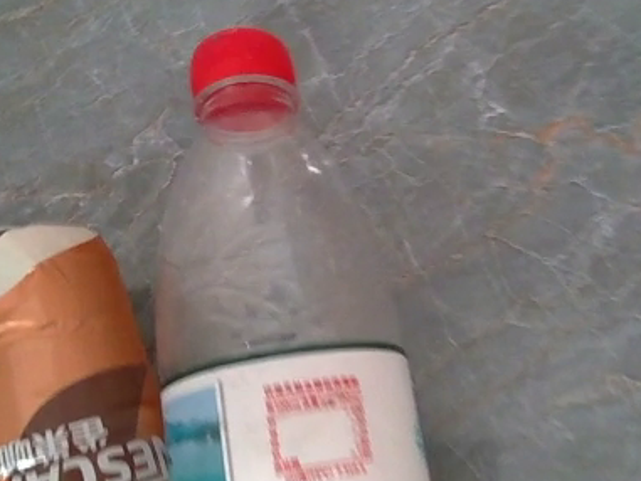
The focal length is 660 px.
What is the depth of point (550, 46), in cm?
22.2
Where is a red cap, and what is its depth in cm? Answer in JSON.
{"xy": [236, 51], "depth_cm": 18.7}
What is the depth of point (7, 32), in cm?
26.0
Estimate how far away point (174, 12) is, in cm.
24.9
